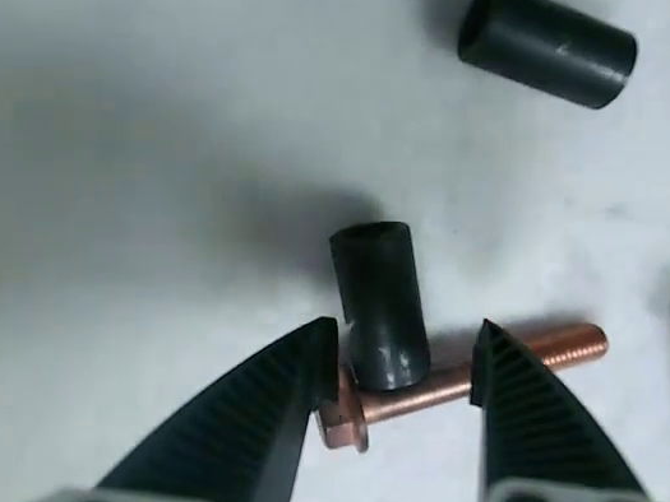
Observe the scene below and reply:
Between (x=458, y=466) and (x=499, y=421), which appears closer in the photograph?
(x=499, y=421)

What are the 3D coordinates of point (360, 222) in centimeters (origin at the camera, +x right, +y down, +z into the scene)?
(0.6, -0.7, 13.5)

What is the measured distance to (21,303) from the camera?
0.13m

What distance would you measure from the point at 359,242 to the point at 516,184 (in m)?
0.04

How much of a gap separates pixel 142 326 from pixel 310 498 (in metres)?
0.06

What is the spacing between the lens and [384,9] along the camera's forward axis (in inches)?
4.85

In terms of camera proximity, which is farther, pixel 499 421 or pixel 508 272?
pixel 508 272

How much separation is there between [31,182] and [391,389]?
8.9 cm

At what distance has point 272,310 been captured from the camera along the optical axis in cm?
13.8

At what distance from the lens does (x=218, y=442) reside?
0.297 ft

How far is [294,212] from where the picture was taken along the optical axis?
133 millimetres

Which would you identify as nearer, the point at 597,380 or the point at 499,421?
the point at 499,421

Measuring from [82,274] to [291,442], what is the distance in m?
0.06

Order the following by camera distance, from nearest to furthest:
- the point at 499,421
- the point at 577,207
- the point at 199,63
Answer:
the point at 499,421
the point at 199,63
the point at 577,207

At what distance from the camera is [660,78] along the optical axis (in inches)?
5.36

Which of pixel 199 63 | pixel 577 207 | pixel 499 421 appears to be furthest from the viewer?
pixel 577 207

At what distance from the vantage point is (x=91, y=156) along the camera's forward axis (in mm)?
123

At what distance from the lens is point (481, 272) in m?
0.14

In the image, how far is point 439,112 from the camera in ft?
0.43

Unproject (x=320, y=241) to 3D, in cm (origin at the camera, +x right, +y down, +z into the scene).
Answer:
(-0.3, -0.2, 13.5)

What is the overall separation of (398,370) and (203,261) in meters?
0.05

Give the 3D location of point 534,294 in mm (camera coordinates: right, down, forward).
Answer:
(51, 11, 147)

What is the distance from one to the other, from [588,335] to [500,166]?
0.05 metres
